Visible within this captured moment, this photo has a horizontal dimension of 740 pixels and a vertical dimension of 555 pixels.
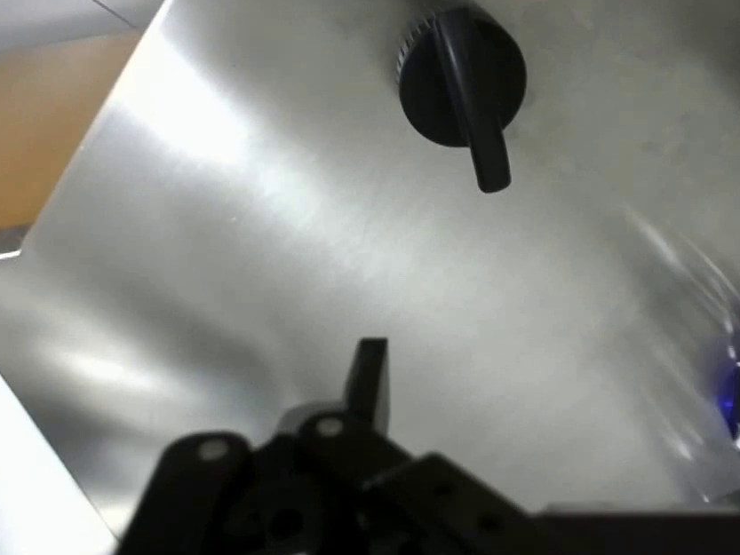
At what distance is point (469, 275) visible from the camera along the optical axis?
1.486 ft

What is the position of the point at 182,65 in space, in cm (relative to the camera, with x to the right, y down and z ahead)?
(-9.7, -11.2, 35.8)

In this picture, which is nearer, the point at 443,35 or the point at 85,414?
the point at 443,35

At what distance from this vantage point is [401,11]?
34.8 centimetres

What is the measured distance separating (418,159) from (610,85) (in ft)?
0.402

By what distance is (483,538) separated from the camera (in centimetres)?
8.0

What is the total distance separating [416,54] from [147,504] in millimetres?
296

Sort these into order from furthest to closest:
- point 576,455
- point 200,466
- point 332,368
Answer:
point 576,455, point 332,368, point 200,466

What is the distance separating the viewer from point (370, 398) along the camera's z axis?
0.128 metres

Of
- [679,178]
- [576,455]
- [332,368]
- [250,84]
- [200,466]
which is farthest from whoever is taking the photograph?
[576,455]

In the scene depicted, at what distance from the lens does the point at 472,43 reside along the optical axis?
33.3 centimetres

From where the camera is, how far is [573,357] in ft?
1.660

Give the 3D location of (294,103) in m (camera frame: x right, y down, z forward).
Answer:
(-0.041, -0.097, 0.373)

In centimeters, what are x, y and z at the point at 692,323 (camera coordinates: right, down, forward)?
(25.6, 3.7, 49.4)

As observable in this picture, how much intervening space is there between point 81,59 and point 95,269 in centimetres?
64.7

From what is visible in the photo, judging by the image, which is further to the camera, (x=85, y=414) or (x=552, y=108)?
(x=85, y=414)

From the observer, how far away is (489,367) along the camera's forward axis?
506mm

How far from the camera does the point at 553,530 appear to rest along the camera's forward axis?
0.085 m

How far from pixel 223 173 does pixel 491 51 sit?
16.9 cm

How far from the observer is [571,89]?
0.378 meters

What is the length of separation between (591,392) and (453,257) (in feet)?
0.632

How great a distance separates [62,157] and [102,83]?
278 millimetres

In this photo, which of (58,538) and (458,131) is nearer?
(458,131)
